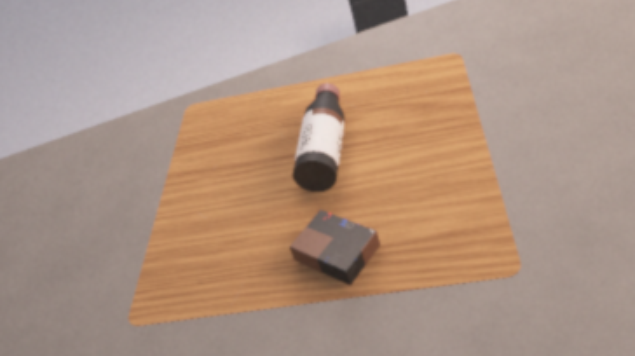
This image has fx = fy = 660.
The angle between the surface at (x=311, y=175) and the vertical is 0 degrees.
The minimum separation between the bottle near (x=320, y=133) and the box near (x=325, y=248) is 4.5 centimetres.
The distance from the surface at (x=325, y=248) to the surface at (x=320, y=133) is 14.1 centimetres.
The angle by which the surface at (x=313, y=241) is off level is 0 degrees.
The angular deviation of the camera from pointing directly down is 48 degrees.
